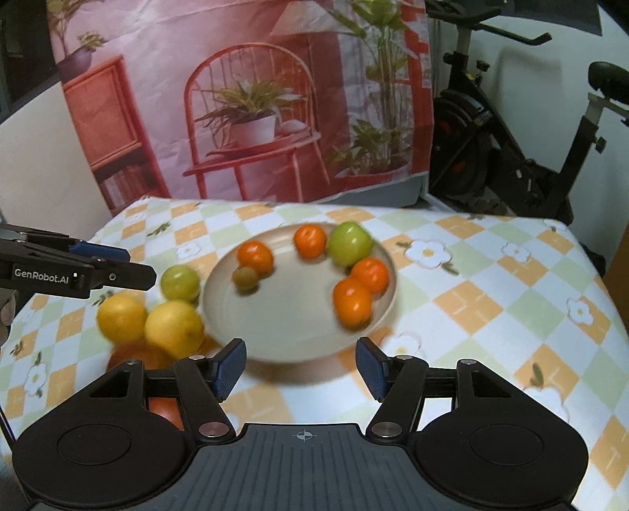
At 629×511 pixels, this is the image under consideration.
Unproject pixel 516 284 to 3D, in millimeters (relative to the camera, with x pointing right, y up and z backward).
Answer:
(238, -10, -262)

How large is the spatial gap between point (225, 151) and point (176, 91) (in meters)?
0.253

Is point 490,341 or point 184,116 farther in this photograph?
point 184,116

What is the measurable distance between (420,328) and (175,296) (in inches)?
9.94

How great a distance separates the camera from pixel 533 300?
9.44 inches

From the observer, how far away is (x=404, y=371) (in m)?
0.089

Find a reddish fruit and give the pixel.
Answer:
(136, 354)

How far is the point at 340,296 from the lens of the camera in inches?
10.08

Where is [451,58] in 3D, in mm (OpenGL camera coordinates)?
(603, 867, -821)

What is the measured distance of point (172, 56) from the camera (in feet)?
1.962

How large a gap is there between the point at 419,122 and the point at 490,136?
11.78 inches

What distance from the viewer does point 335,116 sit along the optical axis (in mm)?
893

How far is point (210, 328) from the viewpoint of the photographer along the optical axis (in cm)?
25.5

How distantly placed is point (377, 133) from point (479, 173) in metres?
0.461

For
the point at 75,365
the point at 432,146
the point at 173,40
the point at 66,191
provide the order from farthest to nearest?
the point at 432,146, the point at 66,191, the point at 173,40, the point at 75,365

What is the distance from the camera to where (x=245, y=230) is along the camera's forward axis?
1.403ft

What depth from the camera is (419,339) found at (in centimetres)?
24.1

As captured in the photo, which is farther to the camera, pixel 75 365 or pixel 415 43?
pixel 415 43
